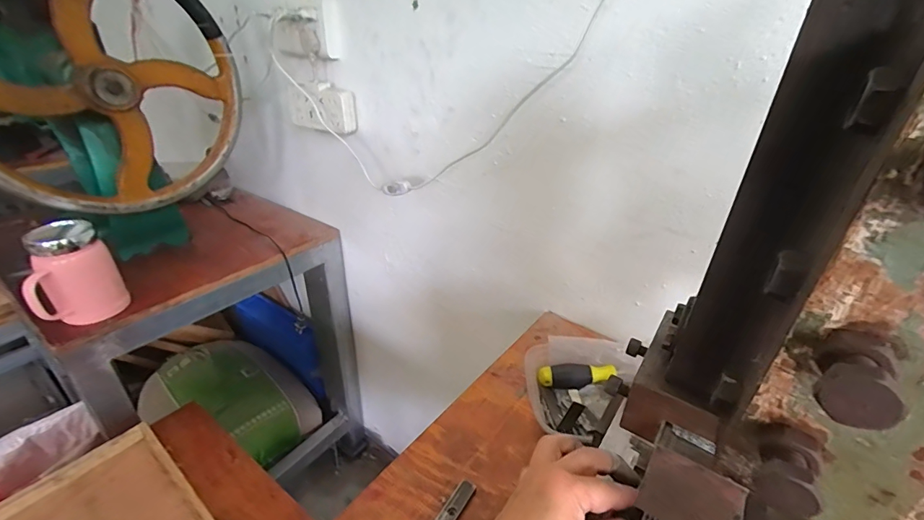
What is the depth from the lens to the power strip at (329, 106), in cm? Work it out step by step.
Edges: (288, 100), (356, 112)
Real size across the line of sight ≈ 12.8 cm
Size in the image = √((356 - 288)² + (112 - 100)²) = 69 px
Focal length ≈ 410 px
Distance from the camera = focal length × real size / size in the image = 410 × 12.8 / 69 = 76.1 cm
